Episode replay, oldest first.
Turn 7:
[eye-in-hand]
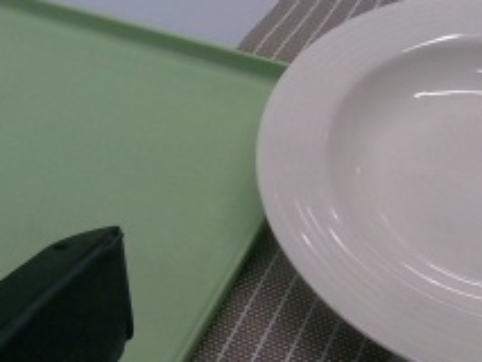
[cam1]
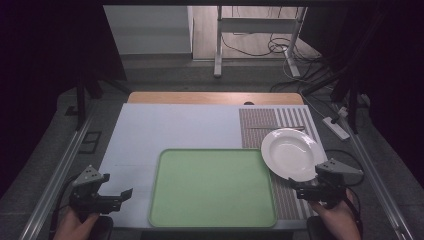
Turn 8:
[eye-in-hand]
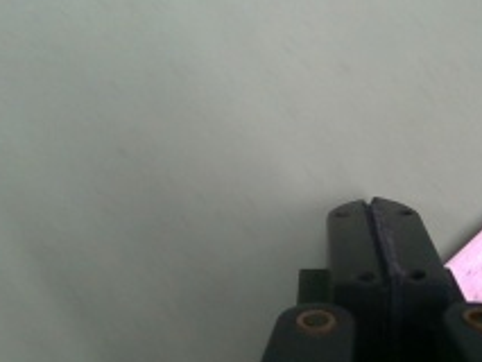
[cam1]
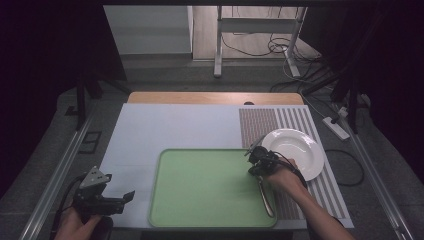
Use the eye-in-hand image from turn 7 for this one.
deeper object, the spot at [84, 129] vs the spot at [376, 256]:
the spot at [84, 129]
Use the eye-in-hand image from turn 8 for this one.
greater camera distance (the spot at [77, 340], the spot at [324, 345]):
the spot at [77, 340]
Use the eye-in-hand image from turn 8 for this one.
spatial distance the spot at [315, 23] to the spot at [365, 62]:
1.5 centimeters
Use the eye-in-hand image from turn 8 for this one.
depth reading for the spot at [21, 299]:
12.1 centimeters
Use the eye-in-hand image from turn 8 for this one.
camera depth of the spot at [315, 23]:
11.5 centimeters
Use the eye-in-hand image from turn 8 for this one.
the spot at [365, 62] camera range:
11.2 centimeters
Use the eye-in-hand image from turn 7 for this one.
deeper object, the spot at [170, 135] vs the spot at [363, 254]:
the spot at [170, 135]
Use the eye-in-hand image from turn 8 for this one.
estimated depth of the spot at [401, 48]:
11.1 centimeters
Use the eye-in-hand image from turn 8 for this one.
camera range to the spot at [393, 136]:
10.9 centimeters
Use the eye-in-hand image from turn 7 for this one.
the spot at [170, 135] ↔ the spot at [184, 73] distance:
4.8 centimeters
